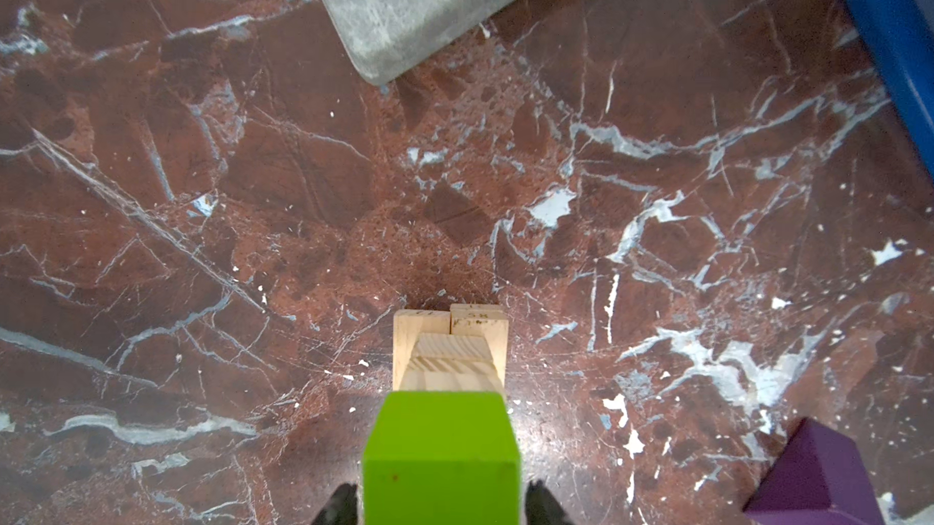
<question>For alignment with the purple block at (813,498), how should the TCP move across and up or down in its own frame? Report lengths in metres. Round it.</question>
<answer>The sideways and vertical offset from the gripper's axis to the purple block at (813,498) is 0.18 metres right and 0.06 metres down.</answer>
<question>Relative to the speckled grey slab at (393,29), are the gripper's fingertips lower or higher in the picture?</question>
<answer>The gripper's fingertips are lower in the picture.</answer>
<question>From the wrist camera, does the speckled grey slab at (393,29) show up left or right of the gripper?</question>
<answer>Left, that's it.</answer>
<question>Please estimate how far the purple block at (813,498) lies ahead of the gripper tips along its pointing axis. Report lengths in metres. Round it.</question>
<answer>Looks like 0.04 metres.</answer>
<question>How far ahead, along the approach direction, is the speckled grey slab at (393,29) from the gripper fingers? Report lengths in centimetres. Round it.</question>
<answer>The speckled grey slab at (393,29) is 10 centimetres ahead.</answer>
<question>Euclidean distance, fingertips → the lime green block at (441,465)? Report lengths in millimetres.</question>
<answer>The gap is 39 millimetres.</answer>
